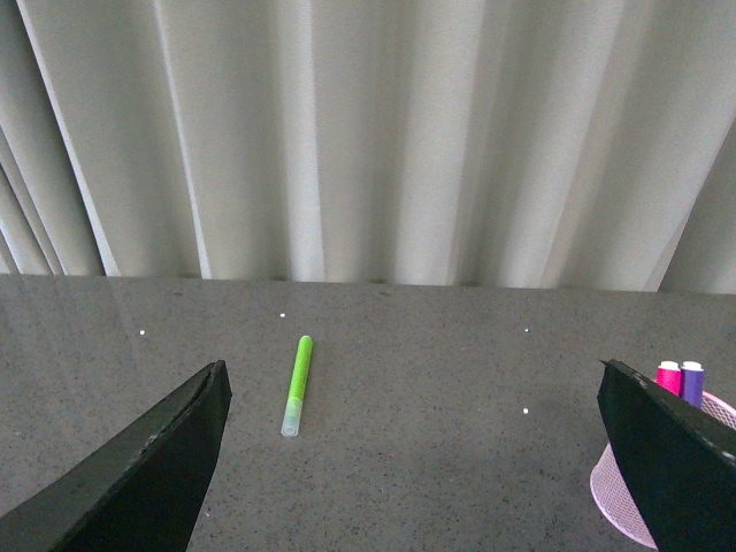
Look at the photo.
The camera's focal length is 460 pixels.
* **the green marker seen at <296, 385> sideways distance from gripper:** 8.2 centimetres to the left
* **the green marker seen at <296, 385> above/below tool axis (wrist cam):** 26.0 centimetres down
